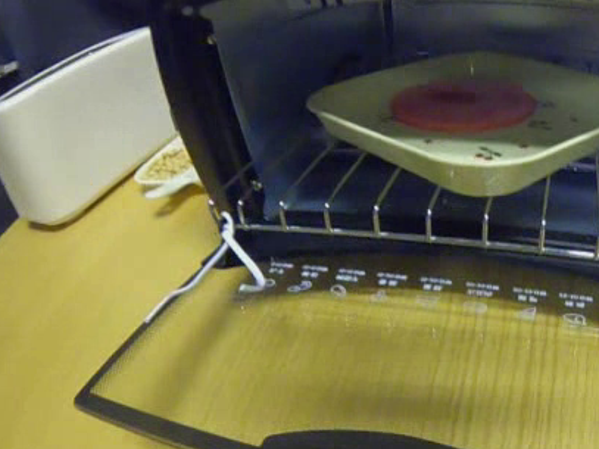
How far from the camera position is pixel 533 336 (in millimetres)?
195

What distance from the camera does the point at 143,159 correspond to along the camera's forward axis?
1.656 ft

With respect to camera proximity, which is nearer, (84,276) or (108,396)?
(108,396)

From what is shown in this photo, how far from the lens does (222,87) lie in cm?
21.8

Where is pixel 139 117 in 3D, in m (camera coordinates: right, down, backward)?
(-0.178, -0.134, -0.482)

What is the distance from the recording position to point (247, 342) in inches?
9.74

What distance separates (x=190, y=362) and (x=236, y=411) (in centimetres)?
4.9

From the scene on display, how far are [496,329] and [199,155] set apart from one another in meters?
0.17

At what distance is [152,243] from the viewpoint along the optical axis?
378 mm

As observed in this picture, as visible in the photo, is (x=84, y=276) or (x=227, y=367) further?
(x=84, y=276)

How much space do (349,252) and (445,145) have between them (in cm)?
9.8

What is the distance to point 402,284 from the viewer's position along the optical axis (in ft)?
0.81

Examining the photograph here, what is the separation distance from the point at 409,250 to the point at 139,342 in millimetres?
172

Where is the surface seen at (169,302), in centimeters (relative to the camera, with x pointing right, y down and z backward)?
(-8.4, 5.0, -29.6)

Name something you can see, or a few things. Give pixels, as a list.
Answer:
- white box (71,127)

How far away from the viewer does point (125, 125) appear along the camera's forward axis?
0.47m

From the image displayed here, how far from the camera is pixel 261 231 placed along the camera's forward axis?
0.854 feet

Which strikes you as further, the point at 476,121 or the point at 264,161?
the point at 264,161
